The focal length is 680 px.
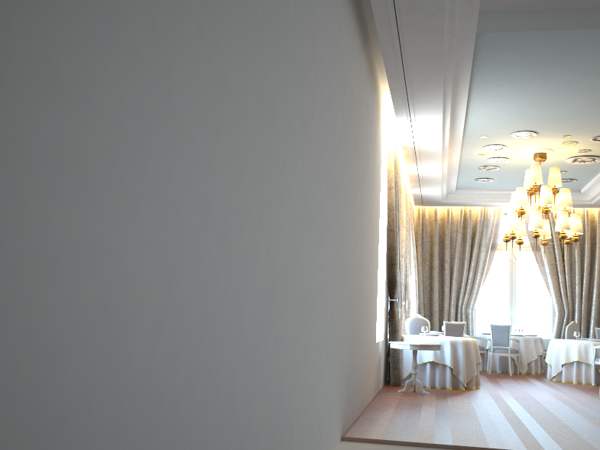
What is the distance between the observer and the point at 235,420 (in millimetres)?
3063

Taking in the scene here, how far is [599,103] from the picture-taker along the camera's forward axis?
9.69 m

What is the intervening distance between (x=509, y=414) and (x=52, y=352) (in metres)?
7.85

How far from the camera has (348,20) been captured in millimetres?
6405

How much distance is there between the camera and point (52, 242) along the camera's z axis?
1594mm

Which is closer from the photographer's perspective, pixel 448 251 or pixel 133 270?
pixel 133 270

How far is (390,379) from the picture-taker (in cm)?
1135

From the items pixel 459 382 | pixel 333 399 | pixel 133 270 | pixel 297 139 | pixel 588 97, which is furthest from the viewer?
pixel 459 382

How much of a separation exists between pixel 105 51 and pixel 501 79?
7.89 m

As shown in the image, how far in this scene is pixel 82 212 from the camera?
172cm

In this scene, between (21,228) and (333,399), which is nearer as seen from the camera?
(21,228)

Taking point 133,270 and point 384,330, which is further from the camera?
point 384,330

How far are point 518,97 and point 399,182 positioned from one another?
119 inches

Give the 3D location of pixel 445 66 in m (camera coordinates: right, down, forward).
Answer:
(1.71, -1.87, 7.95)

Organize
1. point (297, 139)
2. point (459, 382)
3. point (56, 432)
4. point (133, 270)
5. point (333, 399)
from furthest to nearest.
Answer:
point (459, 382) → point (333, 399) → point (297, 139) → point (133, 270) → point (56, 432)

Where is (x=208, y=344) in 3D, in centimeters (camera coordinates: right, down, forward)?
(-36, 47, 268)

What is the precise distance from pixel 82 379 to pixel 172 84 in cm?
103

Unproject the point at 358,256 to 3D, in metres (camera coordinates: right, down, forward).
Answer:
(0.65, 0.35, 7.52)

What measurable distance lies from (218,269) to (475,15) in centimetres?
525

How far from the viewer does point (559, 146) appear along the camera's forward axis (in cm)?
1213

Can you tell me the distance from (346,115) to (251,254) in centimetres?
342

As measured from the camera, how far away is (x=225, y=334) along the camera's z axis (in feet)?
9.51

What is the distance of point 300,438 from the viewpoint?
177 inches
